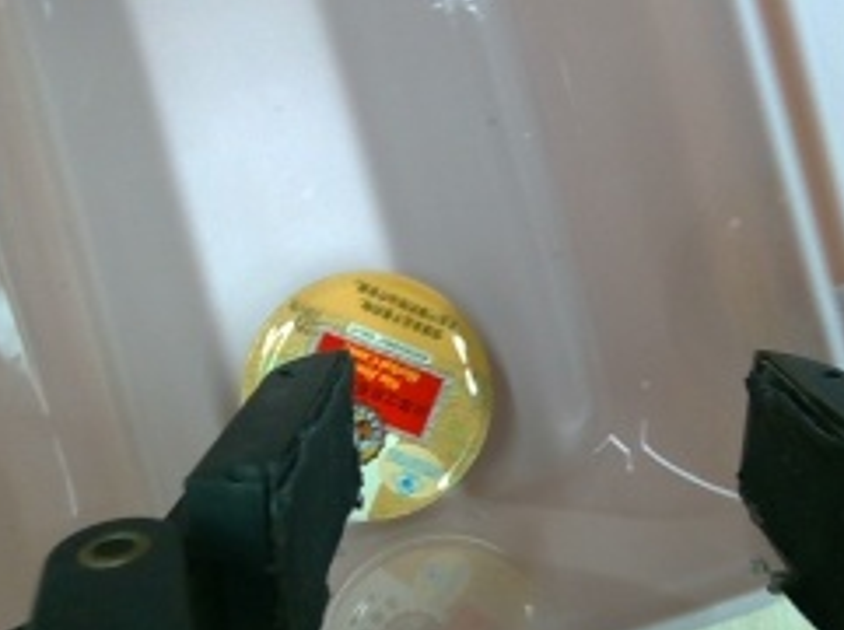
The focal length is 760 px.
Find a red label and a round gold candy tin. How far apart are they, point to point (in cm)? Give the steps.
Red label: pixel (397, 386), depth ≈ 21.1 cm
Round gold candy tin: pixel (372, 313), depth ≈ 21.1 cm
Difference in the image plane ≈ 2.1 cm
Depth difference = 21.1 - 21.1 = 0.0 cm
Straight-line distance = sqrt(difference in the image plane^2 + depth difference^2) = sqrt(2.1^2 + 0.0^2) = 2.1 cm
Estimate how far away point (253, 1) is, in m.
0.233
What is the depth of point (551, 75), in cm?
24.2
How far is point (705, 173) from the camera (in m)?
0.249
